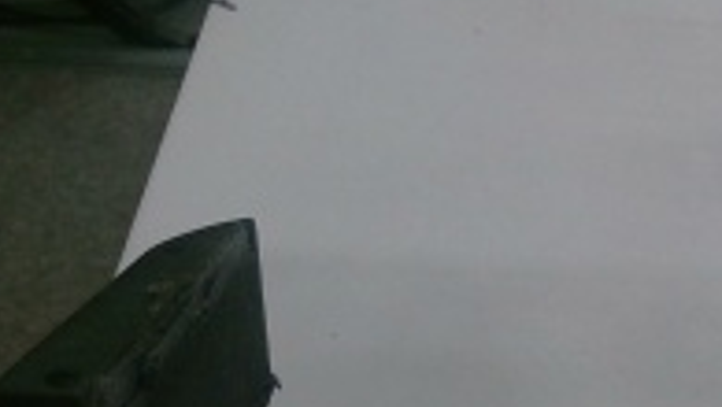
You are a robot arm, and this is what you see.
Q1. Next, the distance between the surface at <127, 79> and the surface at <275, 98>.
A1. About 116.3 cm, straight-line.

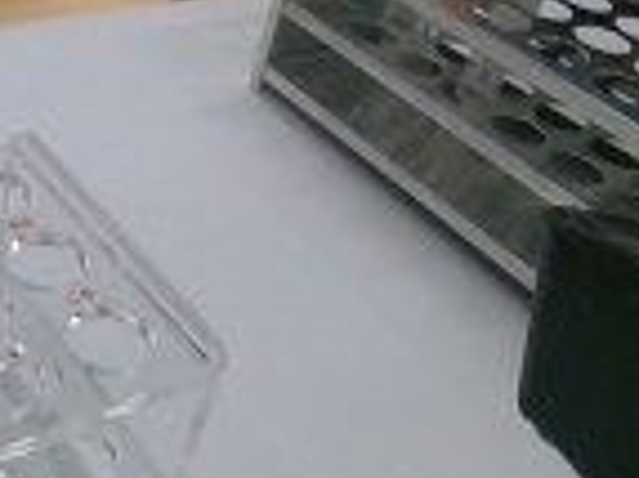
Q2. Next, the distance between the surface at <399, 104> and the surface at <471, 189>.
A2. About 4.6 cm, straight-line.

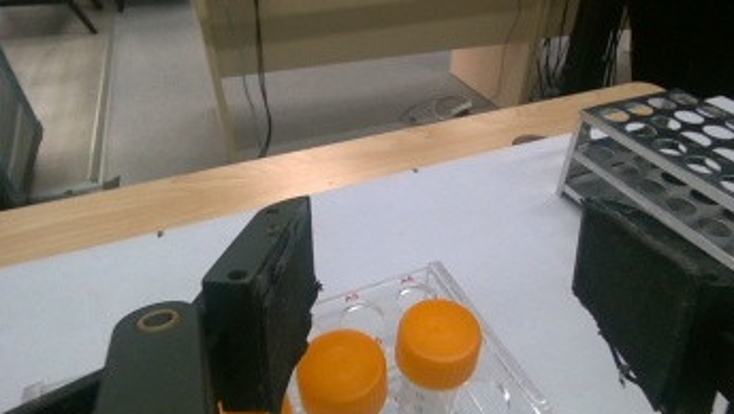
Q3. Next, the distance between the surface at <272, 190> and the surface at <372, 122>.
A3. About 159.1 cm, straight-line.

